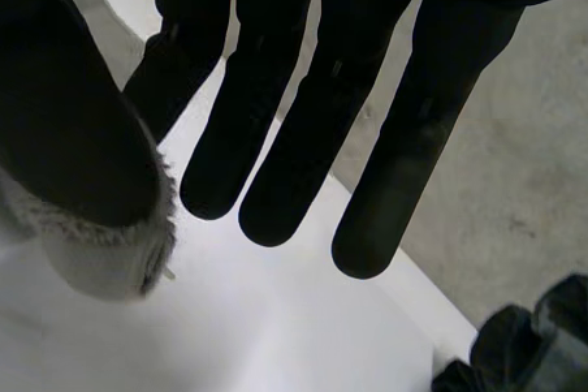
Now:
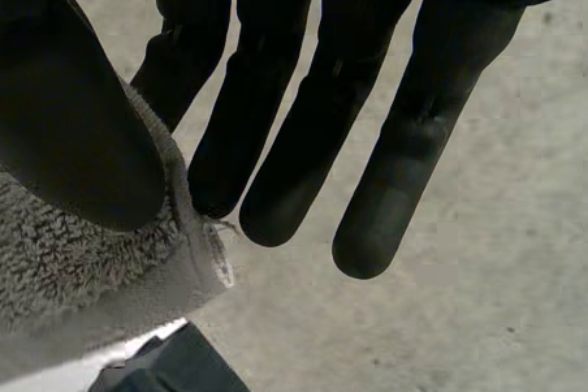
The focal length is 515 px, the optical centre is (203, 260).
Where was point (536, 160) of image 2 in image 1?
out of view
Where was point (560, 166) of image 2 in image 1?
out of view
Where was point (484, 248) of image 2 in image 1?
out of view
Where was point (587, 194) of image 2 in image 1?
out of view
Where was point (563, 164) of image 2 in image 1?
out of view
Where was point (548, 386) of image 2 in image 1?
out of view
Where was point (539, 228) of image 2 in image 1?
out of view
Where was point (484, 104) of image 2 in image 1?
out of view
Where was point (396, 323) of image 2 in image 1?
out of view
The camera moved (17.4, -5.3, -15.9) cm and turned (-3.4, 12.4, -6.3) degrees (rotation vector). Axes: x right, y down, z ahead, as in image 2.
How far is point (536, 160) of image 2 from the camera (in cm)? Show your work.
In image 1: out of view, so can't triangulate
Depth ≈ 58.4 cm
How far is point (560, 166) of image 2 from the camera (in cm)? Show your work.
In image 1: out of view, so can't triangulate
Depth ≈ 57.7 cm
